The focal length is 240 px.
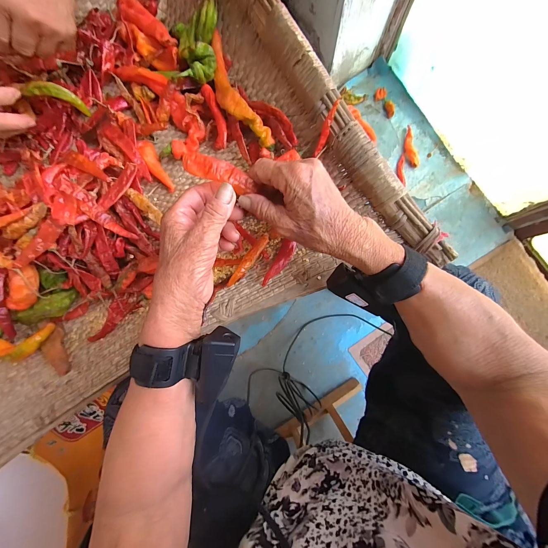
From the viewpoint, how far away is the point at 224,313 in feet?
1.028

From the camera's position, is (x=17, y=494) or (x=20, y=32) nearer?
(x=20, y=32)

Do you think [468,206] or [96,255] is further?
[468,206]

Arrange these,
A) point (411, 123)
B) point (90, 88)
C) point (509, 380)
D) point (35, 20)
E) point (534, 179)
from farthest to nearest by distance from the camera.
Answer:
point (411, 123), point (534, 179), point (90, 88), point (35, 20), point (509, 380)

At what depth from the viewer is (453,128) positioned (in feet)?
2.827

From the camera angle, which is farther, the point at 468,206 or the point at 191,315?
the point at 468,206

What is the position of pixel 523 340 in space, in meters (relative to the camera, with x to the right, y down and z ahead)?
(0.214, 0.057, 0.207)

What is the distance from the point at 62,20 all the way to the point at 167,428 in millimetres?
438

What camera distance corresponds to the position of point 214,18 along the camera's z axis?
32.4 centimetres

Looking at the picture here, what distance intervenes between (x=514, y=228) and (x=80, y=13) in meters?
1.094

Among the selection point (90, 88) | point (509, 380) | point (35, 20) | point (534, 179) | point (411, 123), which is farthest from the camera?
point (411, 123)

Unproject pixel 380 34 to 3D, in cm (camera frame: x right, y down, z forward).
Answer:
(30.7, -69.2, 69.9)

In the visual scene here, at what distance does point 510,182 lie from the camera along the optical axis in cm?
71.6

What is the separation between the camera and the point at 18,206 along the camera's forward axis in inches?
11.40

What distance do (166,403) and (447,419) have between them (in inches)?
12.08

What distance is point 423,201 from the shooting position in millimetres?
747

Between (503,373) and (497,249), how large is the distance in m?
0.731

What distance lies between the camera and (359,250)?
0.213 metres

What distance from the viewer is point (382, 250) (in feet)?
0.702

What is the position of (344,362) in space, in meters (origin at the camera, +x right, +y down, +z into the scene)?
(0.202, 0.253, 0.689)

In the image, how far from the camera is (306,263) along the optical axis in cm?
32.5

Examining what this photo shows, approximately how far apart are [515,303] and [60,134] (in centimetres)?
108.9

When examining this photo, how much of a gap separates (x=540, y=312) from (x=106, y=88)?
1.124 metres
